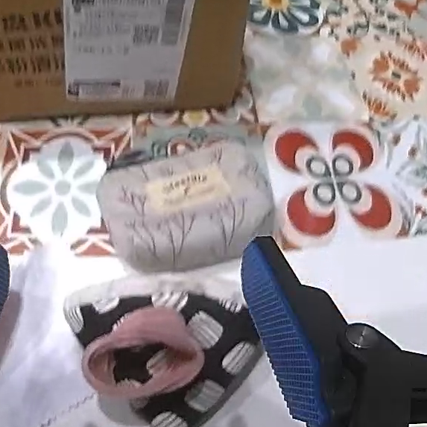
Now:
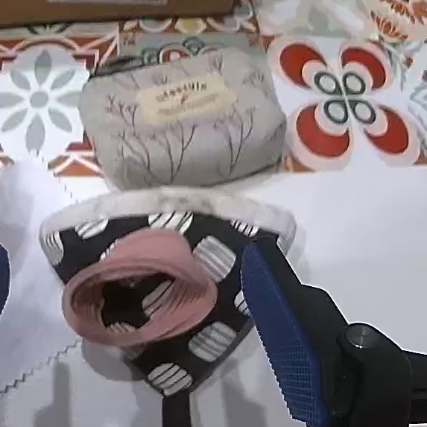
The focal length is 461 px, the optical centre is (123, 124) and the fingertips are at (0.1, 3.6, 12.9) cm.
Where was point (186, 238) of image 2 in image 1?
[182, 314]
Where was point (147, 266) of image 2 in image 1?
[149, 337]
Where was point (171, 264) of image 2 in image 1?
[169, 336]
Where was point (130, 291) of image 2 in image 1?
[136, 355]
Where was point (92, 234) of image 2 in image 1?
[106, 309]
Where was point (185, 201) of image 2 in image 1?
[182, 284]
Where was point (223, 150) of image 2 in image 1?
[217, 237]
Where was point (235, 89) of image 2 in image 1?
[231, 180]
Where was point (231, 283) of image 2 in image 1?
[220, 346]
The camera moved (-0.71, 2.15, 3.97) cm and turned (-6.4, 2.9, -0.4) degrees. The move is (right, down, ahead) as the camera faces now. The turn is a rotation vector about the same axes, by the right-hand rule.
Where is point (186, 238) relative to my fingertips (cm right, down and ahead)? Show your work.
In image 1: (182, 314)
Lens distortion: too large to triangulate
Estimated depth ≈ 16.8 cm
Right of the camera = (x - centre x) * depth / focal length = (186 - 123) * 16.8 / 461 = 2.3 cm
Down from the camera = (y - centre y) * depth / focal length = (238 - 124) * 16.8 / 461 = 4.2 cm
From the fingertips = (right, down, depth) - fingertips = (2.3, 4.2, 16.8) - (0.1, 3.6, 12.9) = (2.2, 0.6, 3.9) cm
Between the fingers? no
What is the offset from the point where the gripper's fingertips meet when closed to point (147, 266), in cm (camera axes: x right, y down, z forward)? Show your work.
In image 1: (149, 337)
Lens distortion: large, but it mostly cancels out here
Corrected for the turn = (149, 337) rotated by (6.4, -2.9, 0.4) degrees = (124, 277)
Disparity in x = 124 - 147 = -23 px
Pixels from centre = 124 - 123 = 1 px
Depth = (focal length * move right - pixels from centre * move ahead) / disparity = (461 * (-0.71) - 1 * 3.97) / (-23) = (-327.31 - 3.97) / (-23) = -331.28 / (-23) = 14.4 cm
Right of the camera ≈ 0.8 cm
Down from the camera ≈ 4.6 cm
From the fingertips = (right, down, depth) - fingertips = (0.8, 4.6, 14.4) - (0.1, 3.6, 12.9) = (0.7, 1.0, 1.5) cm
Between the fingers? maybe
